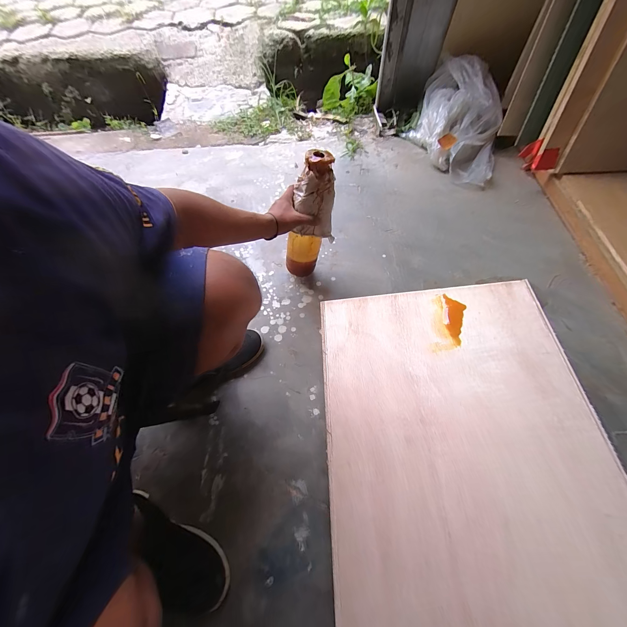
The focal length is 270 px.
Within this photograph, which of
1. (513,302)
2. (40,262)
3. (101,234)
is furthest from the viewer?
(513,302)

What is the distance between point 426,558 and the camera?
371 millimetres

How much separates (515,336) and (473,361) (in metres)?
0.10

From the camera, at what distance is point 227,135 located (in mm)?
1192

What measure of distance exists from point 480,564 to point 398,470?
0.466ft

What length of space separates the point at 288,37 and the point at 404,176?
994 millimetres

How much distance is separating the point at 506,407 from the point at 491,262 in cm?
51.9

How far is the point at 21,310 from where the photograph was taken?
146 millimetres

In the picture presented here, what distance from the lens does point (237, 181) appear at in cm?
101.2

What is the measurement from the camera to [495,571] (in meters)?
0.35

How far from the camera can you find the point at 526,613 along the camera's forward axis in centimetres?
32.6

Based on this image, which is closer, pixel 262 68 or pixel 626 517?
pixel 626 517

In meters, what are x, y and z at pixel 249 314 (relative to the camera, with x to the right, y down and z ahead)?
(-0.083, 0.002, 0.341)

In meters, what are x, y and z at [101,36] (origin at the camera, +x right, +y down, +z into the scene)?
(-1.092, -1.430, 1.374)

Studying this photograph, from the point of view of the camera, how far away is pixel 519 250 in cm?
82.7

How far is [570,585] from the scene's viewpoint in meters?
0.33

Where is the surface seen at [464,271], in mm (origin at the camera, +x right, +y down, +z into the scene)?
(441, -122, 778)

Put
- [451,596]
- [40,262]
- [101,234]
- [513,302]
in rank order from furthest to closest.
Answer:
[513,302] → [451,596] → [101,234] → [40,262]

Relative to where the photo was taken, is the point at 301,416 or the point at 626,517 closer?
the point at 626,517

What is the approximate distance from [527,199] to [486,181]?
14.7cm

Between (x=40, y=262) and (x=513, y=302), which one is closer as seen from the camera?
(x=40, y=262)

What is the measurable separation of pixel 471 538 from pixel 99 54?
2221 mm

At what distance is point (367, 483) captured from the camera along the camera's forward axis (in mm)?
420
